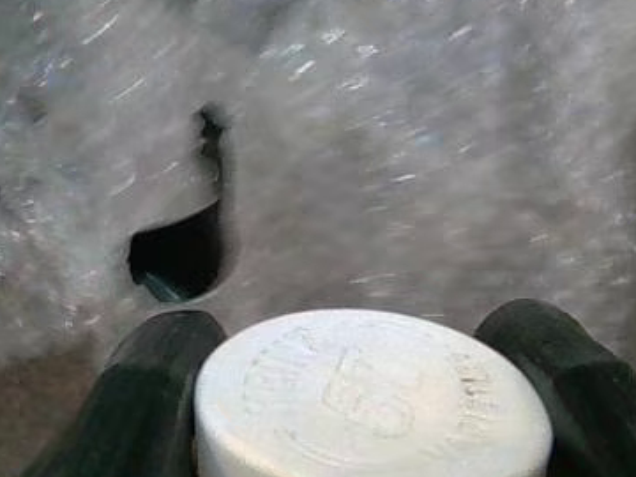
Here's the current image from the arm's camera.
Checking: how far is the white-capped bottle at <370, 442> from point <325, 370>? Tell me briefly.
Straight-line distance, the white-capped bottle at <370, 442> to point <325, 370>: 1.3 cm.

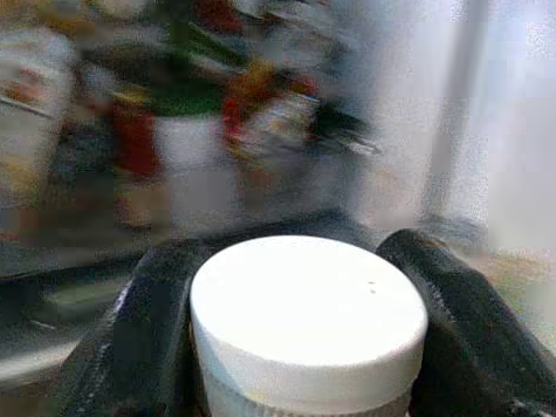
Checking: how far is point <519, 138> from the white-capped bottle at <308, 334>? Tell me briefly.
Straight-line distance, point <519, 138> to the white-capped bottle at <308, 334>: 36.5 cm.

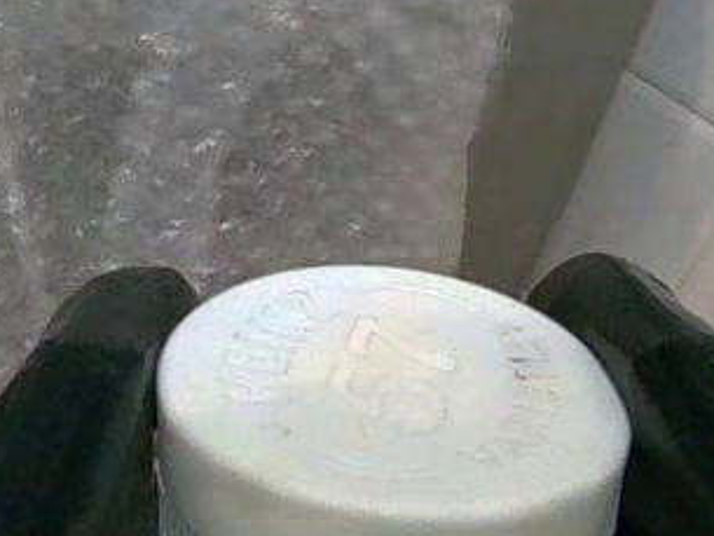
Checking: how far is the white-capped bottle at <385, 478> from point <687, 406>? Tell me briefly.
Straight-line distance, the white-capped bottle at <385, 478> to point <687, 406>: 2.3 cm.

